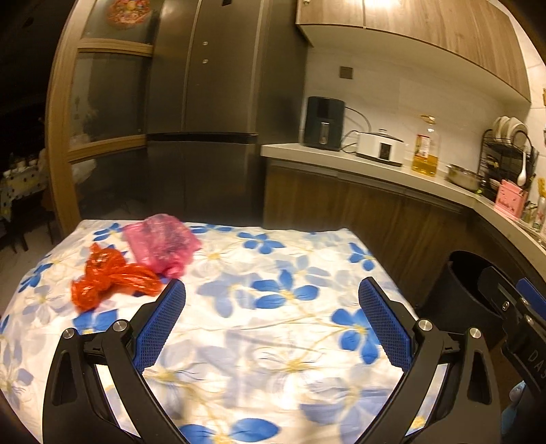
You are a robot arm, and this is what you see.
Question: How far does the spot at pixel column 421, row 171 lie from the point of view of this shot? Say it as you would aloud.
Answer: Nine hundred eighteen millimetres

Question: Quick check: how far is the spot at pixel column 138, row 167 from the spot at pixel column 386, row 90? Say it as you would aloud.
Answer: One thousand six hundred fifty millimetres

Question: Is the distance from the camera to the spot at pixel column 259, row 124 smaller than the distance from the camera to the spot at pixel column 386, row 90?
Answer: Yep

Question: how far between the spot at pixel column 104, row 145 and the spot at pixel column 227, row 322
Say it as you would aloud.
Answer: One thousand one hundred thirty-six millimetres

